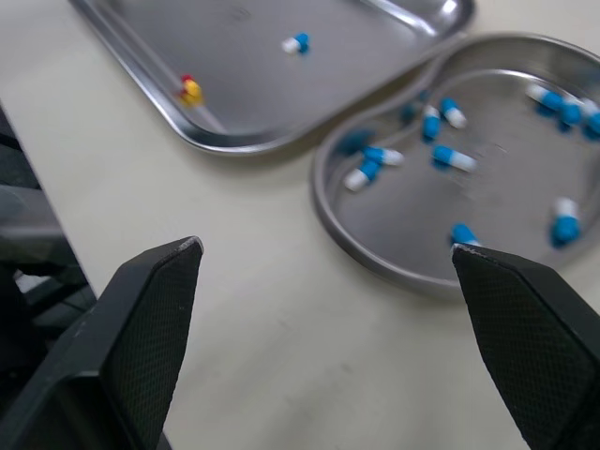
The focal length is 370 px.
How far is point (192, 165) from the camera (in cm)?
21.0
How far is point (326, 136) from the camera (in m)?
0.19
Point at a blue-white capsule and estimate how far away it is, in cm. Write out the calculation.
Location: (363, 175)
Opposite edges: (347, 188), (378, 163)
Size in pixels = √((378 − 347)² + (188 − 163)²) = 40 px
Real size ≈ 2.1 cm
Distance from the camera = focal length × real size / size in pixels = 370 × 2.1 / 40 = 19.4 cm
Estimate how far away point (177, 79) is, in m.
0.24
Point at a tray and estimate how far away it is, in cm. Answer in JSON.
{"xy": [397, 32], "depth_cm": 25.1}
